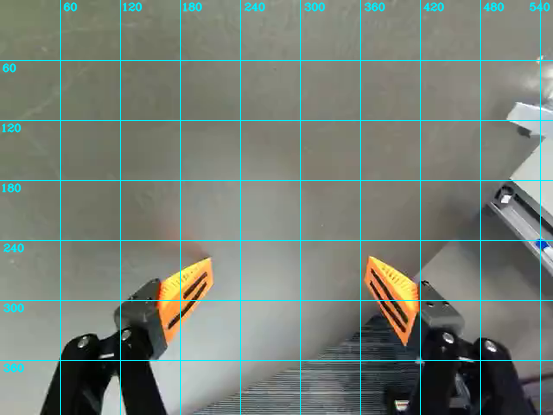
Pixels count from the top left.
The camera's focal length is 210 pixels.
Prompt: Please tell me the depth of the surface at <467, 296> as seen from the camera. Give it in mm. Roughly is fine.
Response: 842 mm or so.

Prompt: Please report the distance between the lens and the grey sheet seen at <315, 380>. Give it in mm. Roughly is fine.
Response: Somewhere near 829 mm.

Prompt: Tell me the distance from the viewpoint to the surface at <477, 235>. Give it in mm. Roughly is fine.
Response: I'd estimate 832 mm.

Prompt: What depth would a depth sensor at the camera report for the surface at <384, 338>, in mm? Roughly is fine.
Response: It's about 960 mm away.

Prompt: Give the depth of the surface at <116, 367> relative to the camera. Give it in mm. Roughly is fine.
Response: It's roughly 92 mm from the lens.

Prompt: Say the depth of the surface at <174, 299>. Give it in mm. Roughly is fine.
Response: It's 129 mm away.

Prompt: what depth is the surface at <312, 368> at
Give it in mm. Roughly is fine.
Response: Approximately 857 mm.

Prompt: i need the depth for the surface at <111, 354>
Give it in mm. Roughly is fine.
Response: Approximately 97 mm.

